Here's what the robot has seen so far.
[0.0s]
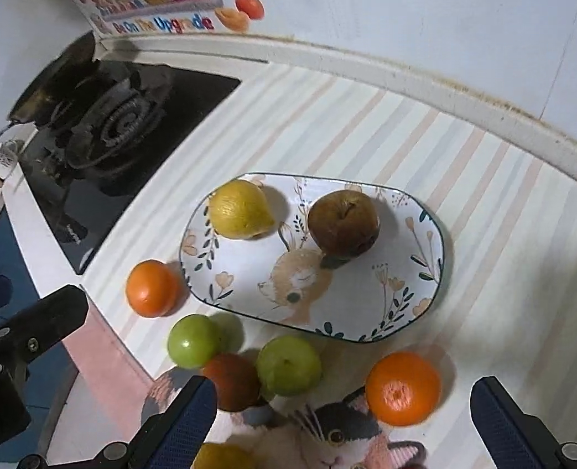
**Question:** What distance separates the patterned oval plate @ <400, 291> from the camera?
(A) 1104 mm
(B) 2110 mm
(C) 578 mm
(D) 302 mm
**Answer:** D

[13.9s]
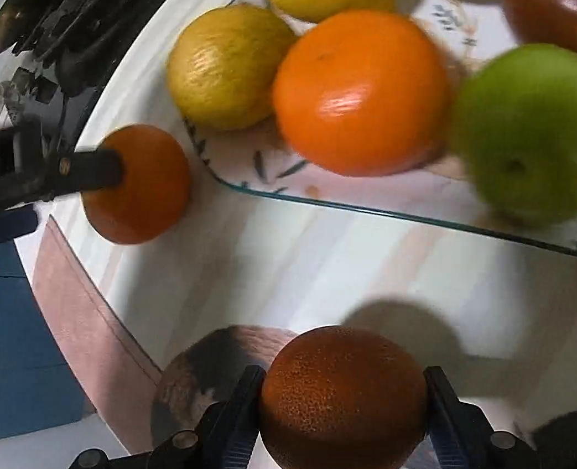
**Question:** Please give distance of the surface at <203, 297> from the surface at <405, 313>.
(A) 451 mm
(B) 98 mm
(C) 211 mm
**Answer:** B

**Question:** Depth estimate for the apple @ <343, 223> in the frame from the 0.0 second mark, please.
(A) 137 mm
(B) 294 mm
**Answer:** B

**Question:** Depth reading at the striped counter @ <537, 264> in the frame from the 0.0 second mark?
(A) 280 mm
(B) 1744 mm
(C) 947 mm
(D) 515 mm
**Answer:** A

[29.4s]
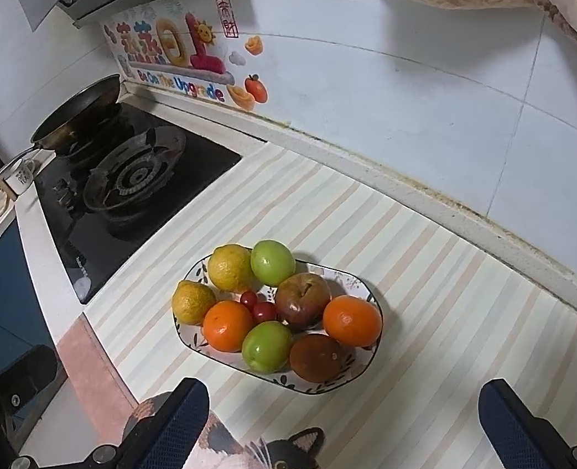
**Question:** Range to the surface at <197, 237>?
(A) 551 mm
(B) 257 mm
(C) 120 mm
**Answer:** A

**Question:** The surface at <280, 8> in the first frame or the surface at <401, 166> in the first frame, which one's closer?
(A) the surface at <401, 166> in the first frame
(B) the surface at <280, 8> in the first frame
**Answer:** A

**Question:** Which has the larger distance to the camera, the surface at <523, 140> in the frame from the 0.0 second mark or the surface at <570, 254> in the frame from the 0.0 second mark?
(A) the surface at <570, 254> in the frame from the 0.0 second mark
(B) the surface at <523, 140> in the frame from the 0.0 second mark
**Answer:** B

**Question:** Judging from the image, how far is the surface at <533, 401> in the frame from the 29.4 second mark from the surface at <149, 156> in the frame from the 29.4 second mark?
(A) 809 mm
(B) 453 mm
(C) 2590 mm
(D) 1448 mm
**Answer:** A

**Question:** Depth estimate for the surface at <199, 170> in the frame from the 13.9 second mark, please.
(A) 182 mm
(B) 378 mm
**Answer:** A

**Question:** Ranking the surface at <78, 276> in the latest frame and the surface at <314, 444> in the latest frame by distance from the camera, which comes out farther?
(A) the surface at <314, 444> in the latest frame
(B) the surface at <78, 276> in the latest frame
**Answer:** B

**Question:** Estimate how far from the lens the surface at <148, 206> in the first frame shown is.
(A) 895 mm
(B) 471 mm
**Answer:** B

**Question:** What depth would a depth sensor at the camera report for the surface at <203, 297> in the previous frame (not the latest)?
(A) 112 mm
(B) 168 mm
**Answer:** B

